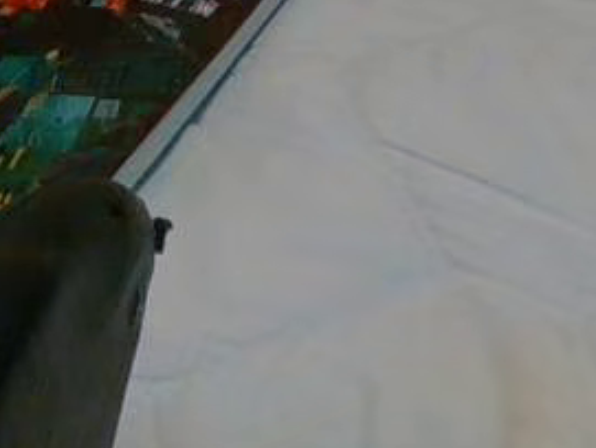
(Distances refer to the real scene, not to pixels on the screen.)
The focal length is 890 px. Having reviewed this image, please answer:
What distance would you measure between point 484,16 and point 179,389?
167mm

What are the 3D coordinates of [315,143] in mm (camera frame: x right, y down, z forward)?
(5, -24, 265)

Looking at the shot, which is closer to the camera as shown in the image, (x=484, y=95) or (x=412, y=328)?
(x=412, y=328)

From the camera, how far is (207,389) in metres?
0.216

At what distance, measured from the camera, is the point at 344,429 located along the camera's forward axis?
0.206 meters

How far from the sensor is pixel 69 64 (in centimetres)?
29.5

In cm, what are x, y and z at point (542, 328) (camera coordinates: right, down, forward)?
(6.0, 2.6, 21.7)

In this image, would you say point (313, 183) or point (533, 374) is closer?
point (533, 374)

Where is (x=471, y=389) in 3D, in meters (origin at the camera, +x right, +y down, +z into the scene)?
(0.040, 0.038, 0.208)

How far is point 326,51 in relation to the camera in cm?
29.5

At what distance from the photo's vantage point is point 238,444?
20.7cm

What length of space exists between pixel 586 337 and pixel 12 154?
172mm

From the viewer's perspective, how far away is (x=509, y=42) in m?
0.291

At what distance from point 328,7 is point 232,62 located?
0.141 feet

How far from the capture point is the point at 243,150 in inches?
10.45

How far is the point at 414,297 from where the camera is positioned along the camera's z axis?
0.741 feet

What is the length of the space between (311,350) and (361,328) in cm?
1.4

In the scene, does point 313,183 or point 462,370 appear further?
point 313,183

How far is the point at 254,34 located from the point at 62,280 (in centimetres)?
23.3

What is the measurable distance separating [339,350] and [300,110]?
8.7cm

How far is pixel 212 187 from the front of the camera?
0.257 m
